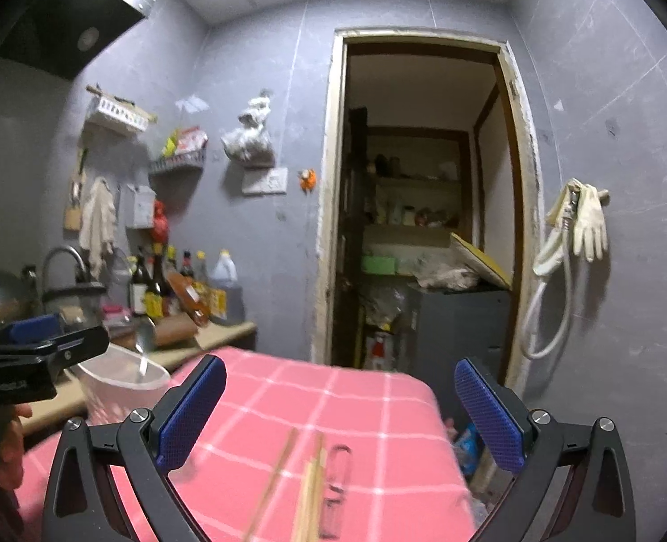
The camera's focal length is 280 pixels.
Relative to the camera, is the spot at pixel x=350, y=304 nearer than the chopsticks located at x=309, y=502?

no

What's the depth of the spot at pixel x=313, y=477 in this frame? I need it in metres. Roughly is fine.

0.24 metres

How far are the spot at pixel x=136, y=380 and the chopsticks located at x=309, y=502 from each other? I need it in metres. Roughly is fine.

0.23 metres

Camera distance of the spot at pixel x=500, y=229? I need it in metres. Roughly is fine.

1.41 metres

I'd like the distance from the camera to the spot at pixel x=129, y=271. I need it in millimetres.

859 millimetres

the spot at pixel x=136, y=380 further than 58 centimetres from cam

no

